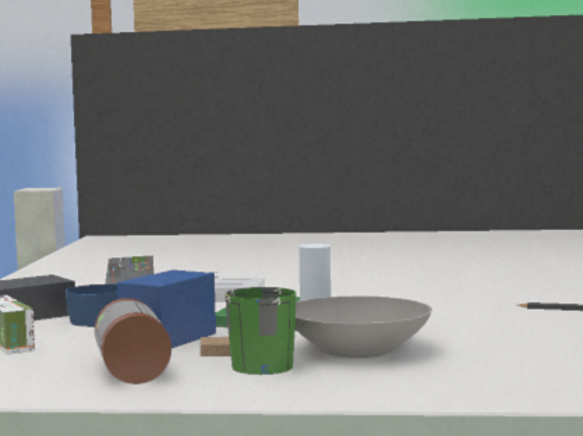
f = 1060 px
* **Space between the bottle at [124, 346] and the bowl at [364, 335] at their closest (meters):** 0.11
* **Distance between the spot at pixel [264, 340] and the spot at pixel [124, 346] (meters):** 0.11
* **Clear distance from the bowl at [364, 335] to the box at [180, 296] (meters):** 0.09
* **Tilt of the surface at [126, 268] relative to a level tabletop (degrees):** 90
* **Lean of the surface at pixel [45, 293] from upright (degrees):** 1
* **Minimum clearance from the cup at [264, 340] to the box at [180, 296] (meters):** 0.08
